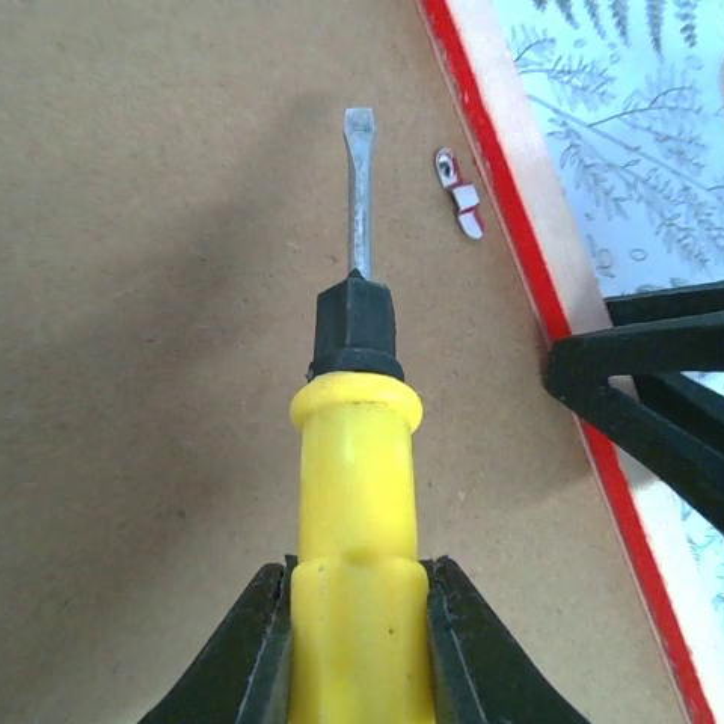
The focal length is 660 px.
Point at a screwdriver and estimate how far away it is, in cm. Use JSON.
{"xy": [358, 581], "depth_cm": 7.8}
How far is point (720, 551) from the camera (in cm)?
21.3
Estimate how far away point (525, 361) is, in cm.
17.0
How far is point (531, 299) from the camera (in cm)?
17.3
